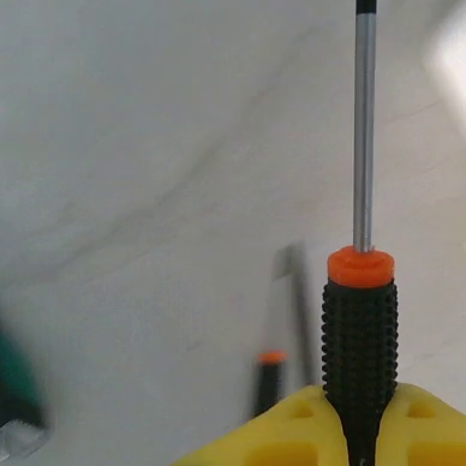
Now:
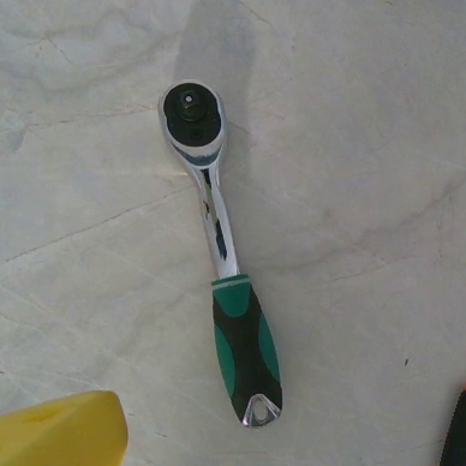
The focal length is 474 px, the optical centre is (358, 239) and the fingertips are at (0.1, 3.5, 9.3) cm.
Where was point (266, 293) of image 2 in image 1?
[14, 309]
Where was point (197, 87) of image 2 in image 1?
out of view
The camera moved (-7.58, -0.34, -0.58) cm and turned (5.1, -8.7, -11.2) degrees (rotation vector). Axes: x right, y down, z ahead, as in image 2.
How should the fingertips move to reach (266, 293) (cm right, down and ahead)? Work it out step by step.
Same point in image 1: (14, 309)
Lens distortion: small
Corrected for the turn = (14, 309) rotated by (-5.1, 8.7, 11.2) degrees = (100, 288)
Parallax in x = 100 - 266 = -166 px
Pixels from centre = 100 - 358 = -258 px
Depth = (focal length * move right - pixels from centre * move ahead) / parallax = (474 * (-7.58) - (-258) * (-0.58)) / (-166) = (-3592.92 - 149.64) / (-166) = -3742.56 / (-166) = 22.5 cm
Right of the camera = (x - centre x) * depth / focal length = (266 - 358) * 22.5 / 474 = -4.4 cm
Down from the camera = (y - centre y) * depth / focal length = (293 - 239) * 22.5 / 474 = 2.6 cm
Offset = (right, down, depth) - fingertips = (-4.4, 2.6, 22.5) - (0.1, 3.5, 9.3) = (-4.5, -0.9, 13.2) cm
If I closed now, would that point be between the fingertips? no
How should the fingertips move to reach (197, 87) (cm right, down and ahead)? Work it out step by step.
Same point in image 1: out of view, so can't triangulate
Estimated depth: about 20.4 cm
Right of the camera = (x - centre x) * depth / focal length = (197 - 358) * 20.4 / 474 = -6.9 cm
Down from the camera = (y - centre y) * depth / focal length = (87 - 239) * 20.4 / 474 = -6.5 cm
Offset = (right, down, depth) - fingertips = (-6.9, -6.5, 20.4) - (0.1, 3.5, 9.3) = (-7.0, -10.0, 11.1) cm
If I closed now, would that point be between the fingertips? no
